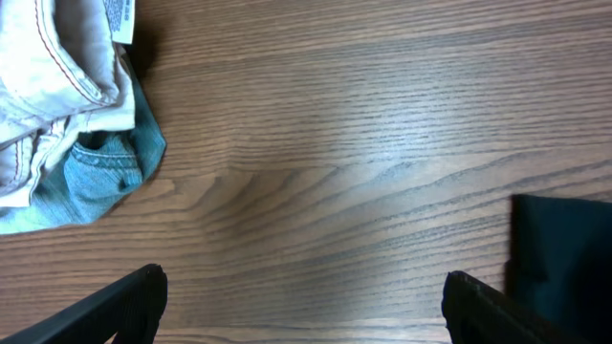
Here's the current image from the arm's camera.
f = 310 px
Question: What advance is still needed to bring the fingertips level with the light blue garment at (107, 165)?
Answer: 10.9 cm

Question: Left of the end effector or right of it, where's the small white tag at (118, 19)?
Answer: left

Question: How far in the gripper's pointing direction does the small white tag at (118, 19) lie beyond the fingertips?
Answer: 13.8 cm

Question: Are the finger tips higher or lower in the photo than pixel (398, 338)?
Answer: higher

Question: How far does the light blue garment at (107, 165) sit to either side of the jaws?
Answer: left: 12.8 cm

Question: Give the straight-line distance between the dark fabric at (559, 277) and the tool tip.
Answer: 22.8 cm

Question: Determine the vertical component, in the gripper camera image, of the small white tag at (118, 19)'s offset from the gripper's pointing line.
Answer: up: 7.4 cm

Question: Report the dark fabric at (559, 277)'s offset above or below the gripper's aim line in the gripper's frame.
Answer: down: 9.4 cm

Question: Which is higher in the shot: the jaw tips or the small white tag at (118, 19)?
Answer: the small white tag at (118, 19)

